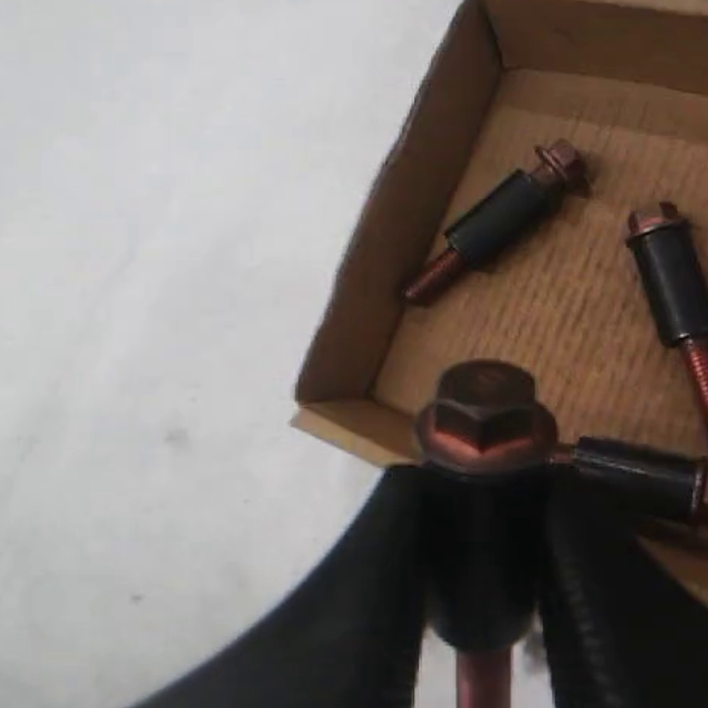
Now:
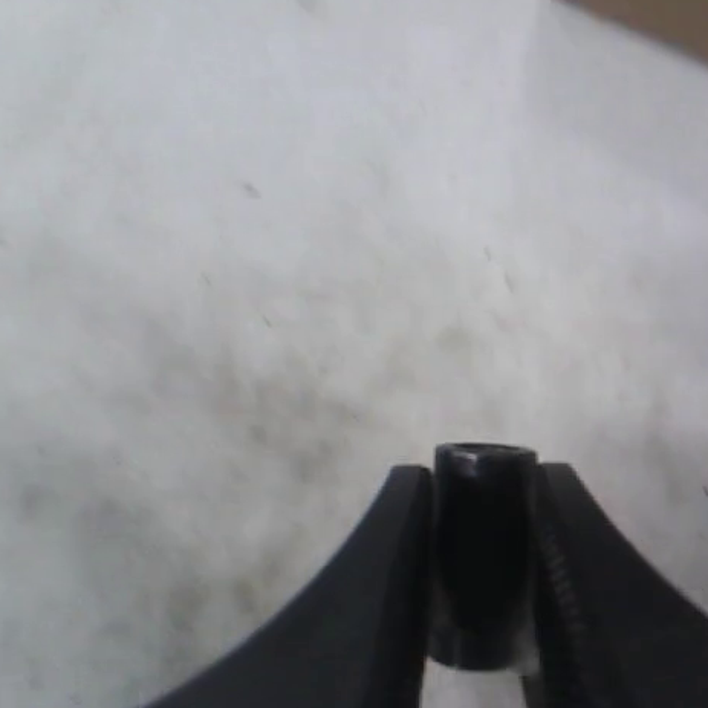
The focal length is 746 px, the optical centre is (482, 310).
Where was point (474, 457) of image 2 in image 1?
moved
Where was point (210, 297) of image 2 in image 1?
out of view
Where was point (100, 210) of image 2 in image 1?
[49, 653]
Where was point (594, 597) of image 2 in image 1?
on the gripper
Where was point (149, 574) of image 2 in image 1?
out of view
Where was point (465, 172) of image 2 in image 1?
hidden
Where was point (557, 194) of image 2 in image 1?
hidden
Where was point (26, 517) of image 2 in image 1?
out of view
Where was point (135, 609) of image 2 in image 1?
out of view
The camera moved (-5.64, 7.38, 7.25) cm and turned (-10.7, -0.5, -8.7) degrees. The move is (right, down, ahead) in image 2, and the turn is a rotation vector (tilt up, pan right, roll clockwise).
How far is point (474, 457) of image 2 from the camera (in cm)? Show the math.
In image 1: it moved, so can't triangulate
Depth by eye ≈ 10.9 cm
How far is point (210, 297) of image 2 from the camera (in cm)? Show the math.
In image 1: out of view, so can't triangulate
Depth by eye ≈ 20.2 cm
